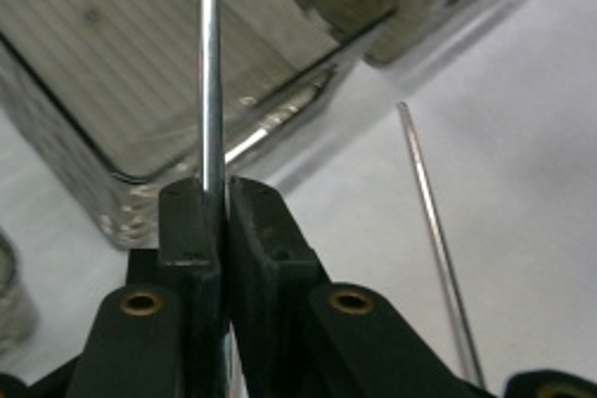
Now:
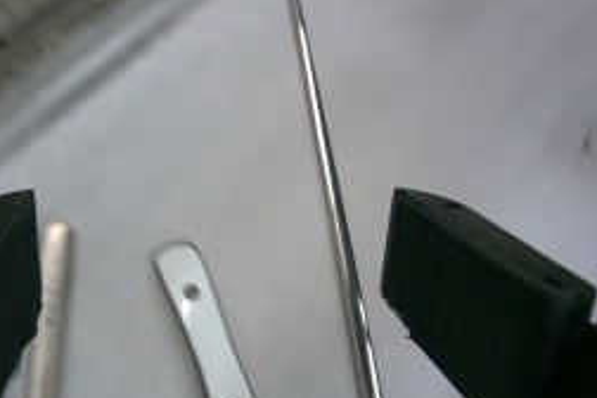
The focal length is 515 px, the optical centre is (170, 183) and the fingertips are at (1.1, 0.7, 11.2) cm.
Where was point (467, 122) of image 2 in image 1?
[575, 263]
